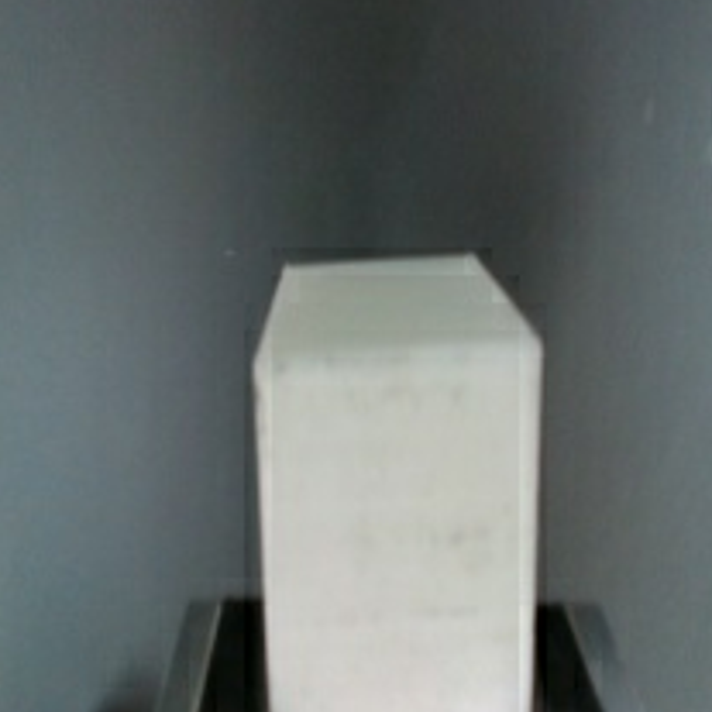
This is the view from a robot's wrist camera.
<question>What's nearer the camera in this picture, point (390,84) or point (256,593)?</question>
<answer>point (390,84)</answer>
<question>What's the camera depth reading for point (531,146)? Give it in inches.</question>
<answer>4.7</answer>
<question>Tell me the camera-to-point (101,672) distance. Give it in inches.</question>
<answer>6.1</answer>
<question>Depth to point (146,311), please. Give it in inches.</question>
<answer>5.3</answer>
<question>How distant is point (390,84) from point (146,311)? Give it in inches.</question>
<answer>2.6</answer>
